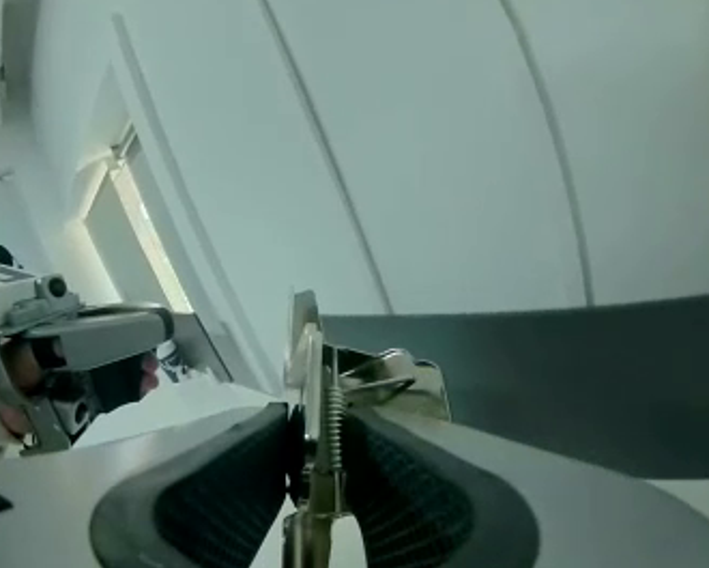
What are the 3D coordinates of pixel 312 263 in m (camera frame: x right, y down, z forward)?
(-0.095, -0.046, 0.734)

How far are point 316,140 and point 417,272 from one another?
1.032ft

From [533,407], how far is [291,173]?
0.607 metres

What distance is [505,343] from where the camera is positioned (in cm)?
41.4

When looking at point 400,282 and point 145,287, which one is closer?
point 400,282

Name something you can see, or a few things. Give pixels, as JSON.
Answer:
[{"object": "clamp", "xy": [308, 498]}]

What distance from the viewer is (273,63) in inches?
21.42

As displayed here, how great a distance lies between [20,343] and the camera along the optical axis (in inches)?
6.67

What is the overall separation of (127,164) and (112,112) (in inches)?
13.08

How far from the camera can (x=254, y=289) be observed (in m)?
0.910

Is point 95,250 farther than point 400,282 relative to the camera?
Yes

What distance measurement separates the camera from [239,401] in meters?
1.001

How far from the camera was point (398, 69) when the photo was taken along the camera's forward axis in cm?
44.3

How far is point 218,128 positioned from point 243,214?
0.233 meters

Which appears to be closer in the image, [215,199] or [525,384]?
[525,384]

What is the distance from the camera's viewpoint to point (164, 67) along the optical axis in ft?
2.332

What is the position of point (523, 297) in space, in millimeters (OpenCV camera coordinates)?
(277, 27, 515)

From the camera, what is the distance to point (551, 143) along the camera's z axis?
396mm
